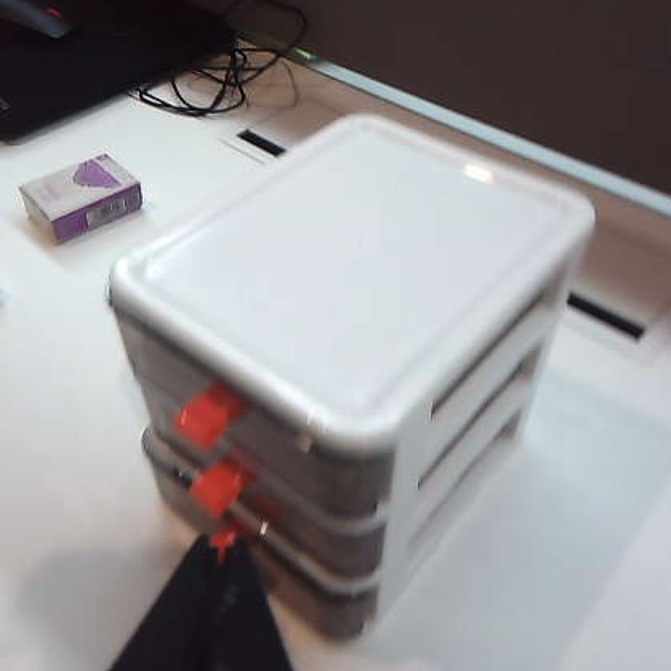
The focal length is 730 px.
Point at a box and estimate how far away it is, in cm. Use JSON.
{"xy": [337, 335], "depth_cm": 25.3}
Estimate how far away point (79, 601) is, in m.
0.34
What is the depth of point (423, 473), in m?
0.27
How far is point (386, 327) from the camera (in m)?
0.26
